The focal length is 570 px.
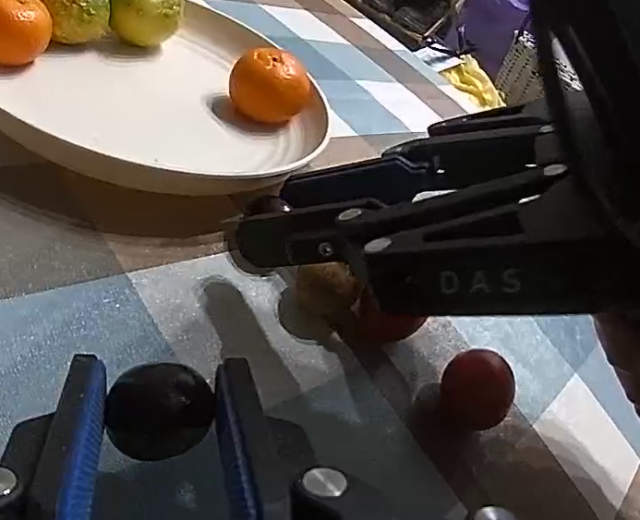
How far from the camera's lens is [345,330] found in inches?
8.68

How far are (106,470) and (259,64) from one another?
0.690 feet

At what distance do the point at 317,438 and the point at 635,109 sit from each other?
5.23 inches

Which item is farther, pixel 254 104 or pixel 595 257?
pixel 254 104

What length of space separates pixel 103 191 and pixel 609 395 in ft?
0.920

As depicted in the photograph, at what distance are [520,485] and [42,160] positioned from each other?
0.234 metres

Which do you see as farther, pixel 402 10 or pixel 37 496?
pixel 402 10

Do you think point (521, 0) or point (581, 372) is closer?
point (581, 372)

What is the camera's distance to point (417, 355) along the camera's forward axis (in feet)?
0.754

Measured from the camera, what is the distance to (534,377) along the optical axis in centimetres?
25.9

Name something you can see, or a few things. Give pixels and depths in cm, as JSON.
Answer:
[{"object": "yellowish fruit", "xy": [324, 291], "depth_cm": 20.6}]

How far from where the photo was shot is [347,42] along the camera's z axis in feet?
1.614

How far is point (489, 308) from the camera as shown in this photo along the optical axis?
13.1cm

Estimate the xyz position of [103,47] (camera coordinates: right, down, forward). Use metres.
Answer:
(-0.116, -0.119, 0.283)

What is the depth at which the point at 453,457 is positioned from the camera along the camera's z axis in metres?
0.200

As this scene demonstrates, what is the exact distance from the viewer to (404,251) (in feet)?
0.443

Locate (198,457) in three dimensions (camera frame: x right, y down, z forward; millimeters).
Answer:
(-32, 57, 153)

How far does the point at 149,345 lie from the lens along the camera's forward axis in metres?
0.172
